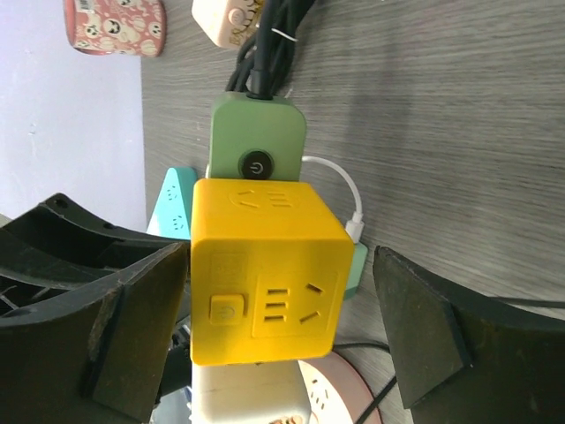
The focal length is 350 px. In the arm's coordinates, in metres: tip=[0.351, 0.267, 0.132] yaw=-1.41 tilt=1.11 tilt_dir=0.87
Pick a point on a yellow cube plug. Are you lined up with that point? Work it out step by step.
Yellow cube plug: at (266, 269)
Spot straight below the gripper: (423, 227)
Gap right in the image: about 0.023 m, after correcting for the viewing angle (in raw pixels, the point is left of the landing spot)
Gap up in the image: about 0.002 m
Image right, in the arm's axes = (cos(yaw), sin(yaw)) = (cos(-1.41), sin(-1.41)) = (0.160, -0.987)
Image up, in the arm's axes = (-sin(yaw), cos(yaw)) = (0.987, 0.160)
Move = gap right * image right + gap up * image up = 0.023 * (0.160, -0.987) + 0.002 * (0.987, 0.160) = (0.006, -0.022) m
Target = tip + move = (0.351, 0.267) + (0.006, -0.022) = (0.357, 0.245) m
Length of the move = sqrt(0.006^2 + (-0.022)^2) = 0.023 m
Lined up (within 0.02 m)? 0.023 >= 0.02, so no
